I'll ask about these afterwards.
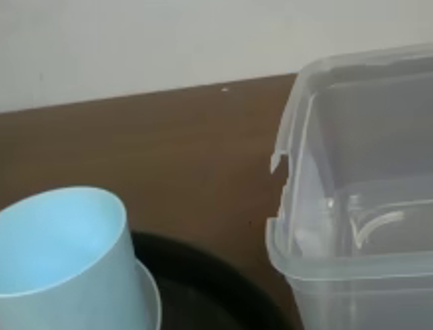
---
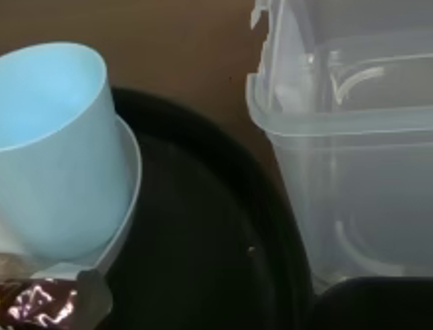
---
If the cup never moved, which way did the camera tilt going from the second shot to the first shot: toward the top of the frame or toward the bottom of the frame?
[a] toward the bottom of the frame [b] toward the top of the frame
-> b
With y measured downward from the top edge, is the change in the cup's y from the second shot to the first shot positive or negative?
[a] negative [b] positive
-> b
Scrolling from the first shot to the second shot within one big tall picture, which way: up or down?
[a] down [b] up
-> a
